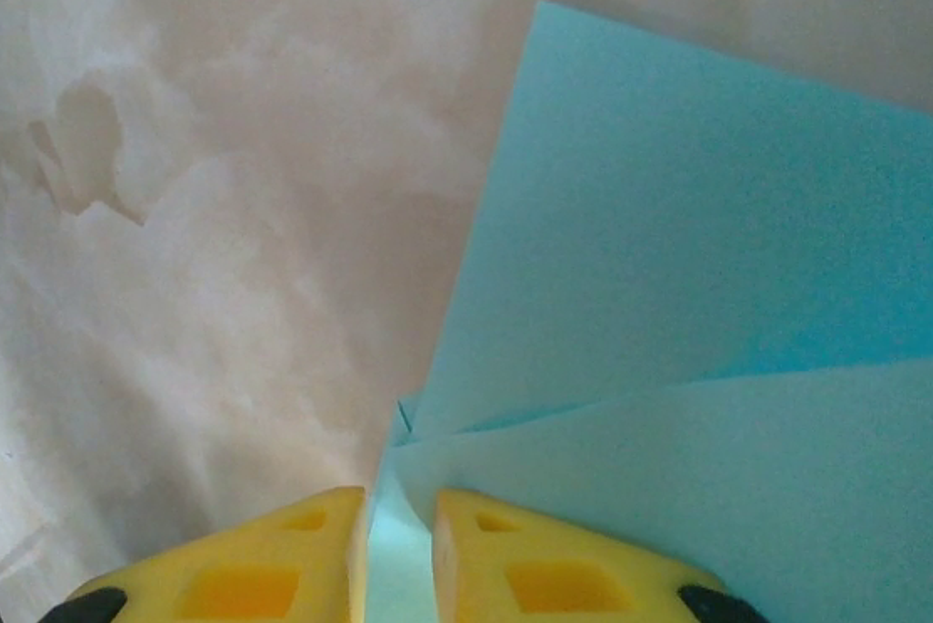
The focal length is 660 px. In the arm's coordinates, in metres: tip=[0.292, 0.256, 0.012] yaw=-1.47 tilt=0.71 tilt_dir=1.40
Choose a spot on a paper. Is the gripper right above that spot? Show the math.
Paper: pixel (675, 365)
Going straight down, the gripper lands at: (417, 515)
Gap right in the picture ≈ 0.032 m
Gap up in the picture ≈ 0.032 m
Picture right, in the arm's axes = (cos(yaw), sin(yaw)) = (cos(-1.47), sin(-1.47)) = (0.101, -0.995)
Picture up, in the arm's axes = (-sin(yaw), cos(yaw)) = (0.995, 0.101)
Move = gap right × picture right + gap up × picture up = 0.032 × (0.101, -0.995) + 0.032 × (0.995, 0.101) = (0.035, -0.029) m
New position = tip + move = (0.292, 0.256) + (0.035, -0.029) = (0.327, 0.227) m
Distance to move = √(0.035² + (-0.029)²) = 0.045 m
Lined up (within 0.02 m)? 0.045 ≥ 0.02, so no
